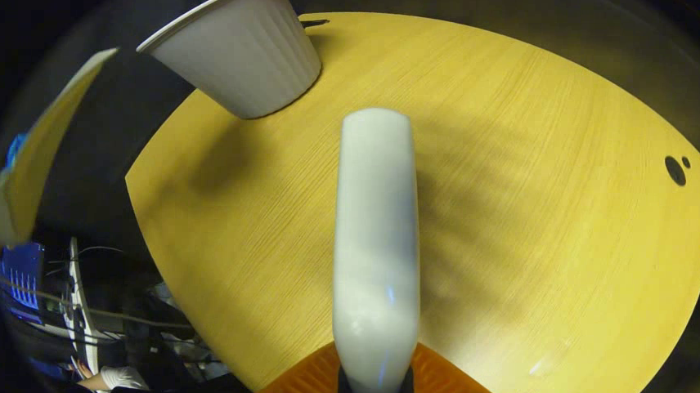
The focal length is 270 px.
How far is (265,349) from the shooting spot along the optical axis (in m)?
0.239

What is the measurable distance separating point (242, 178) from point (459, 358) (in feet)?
1.110

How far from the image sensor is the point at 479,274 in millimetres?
209

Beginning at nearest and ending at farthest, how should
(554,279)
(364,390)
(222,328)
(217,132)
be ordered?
(364,390)
(554,279)
(222,328)
(217,132)

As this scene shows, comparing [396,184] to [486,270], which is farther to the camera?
[486,270]

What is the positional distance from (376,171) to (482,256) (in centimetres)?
16.7

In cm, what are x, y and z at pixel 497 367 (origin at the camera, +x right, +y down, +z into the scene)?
(14.1, 18.2, 16.9)

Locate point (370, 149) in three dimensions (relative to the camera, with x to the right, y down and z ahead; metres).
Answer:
(0.009, -0.024, 0.116)

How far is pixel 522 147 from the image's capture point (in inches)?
9.21

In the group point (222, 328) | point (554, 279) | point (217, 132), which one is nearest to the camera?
point (554, 279)

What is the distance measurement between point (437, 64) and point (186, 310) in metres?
0.513

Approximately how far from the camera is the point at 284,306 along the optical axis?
0.834 feet

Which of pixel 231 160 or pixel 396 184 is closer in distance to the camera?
pixel 396 184

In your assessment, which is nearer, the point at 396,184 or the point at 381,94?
the point at 396,184

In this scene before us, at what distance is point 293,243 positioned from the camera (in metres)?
0.274

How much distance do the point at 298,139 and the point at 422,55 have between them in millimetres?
216

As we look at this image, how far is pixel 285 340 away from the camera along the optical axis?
23.8cm

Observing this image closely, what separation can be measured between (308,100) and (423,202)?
0.706 ft

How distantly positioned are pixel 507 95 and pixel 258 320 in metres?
0.426

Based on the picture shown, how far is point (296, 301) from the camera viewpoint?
0.831ft

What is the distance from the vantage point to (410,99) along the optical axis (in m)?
0.286

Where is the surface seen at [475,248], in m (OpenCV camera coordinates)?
(0.115, 0.052, 0.216)

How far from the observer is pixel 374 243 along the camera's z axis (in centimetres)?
9.9
